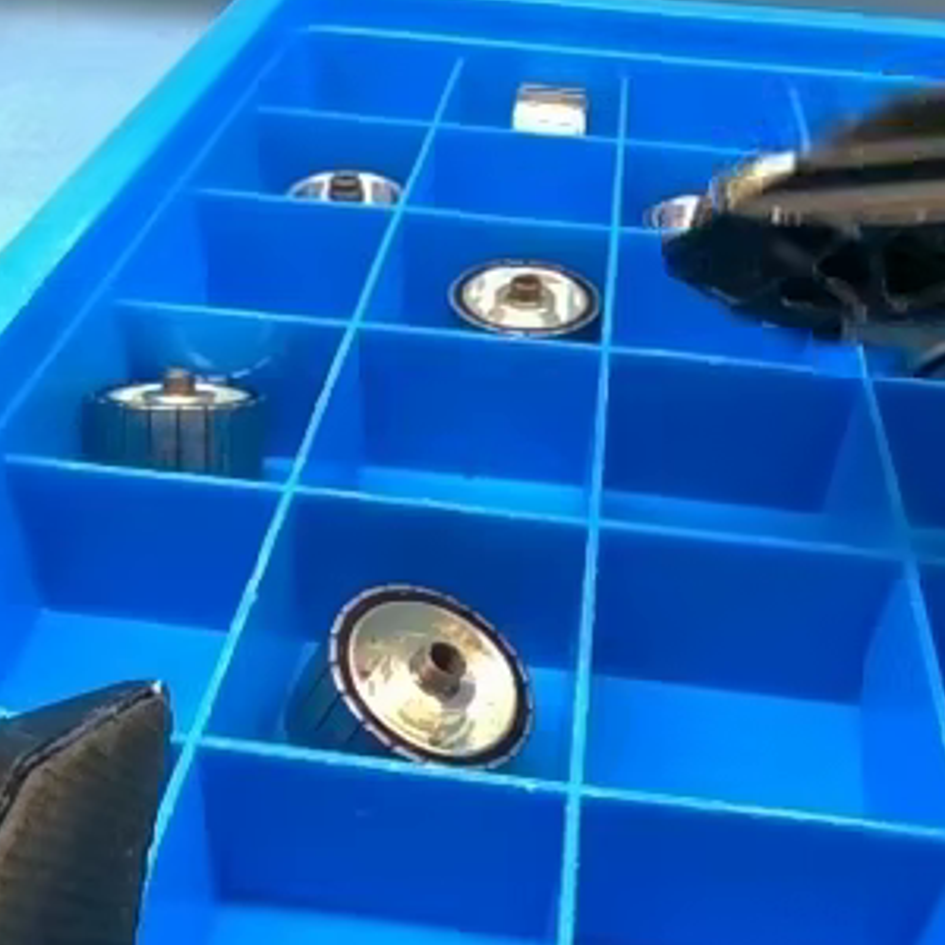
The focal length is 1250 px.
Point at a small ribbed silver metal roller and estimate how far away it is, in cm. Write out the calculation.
Location: (414, 678)
Edges: (313, 660), (531, 688)
Apparent size = √((531 − 313)² + (688 − 660)²) = 220 px
True size ≈ 3.7 cm
Distance = focal length × true size / apparent size = 1250 × 3.7 / 220 = 21.0 cm
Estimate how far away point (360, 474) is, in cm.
27.1
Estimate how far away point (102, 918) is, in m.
0.09
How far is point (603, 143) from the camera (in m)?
0.33
